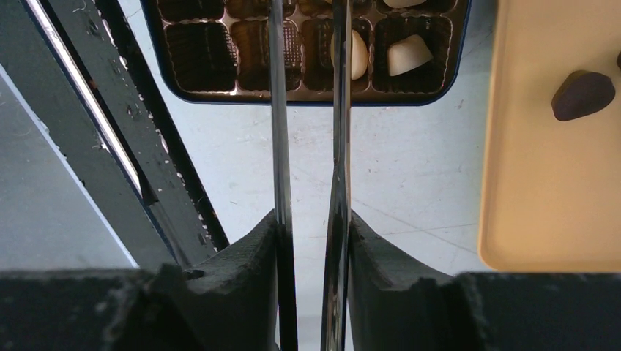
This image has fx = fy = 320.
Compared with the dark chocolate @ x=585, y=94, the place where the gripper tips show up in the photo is lower.
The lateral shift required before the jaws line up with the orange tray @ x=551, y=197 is 8in to the right.
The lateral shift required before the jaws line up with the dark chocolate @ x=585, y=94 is 7in to the right.
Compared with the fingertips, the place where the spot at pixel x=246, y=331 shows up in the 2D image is lower.
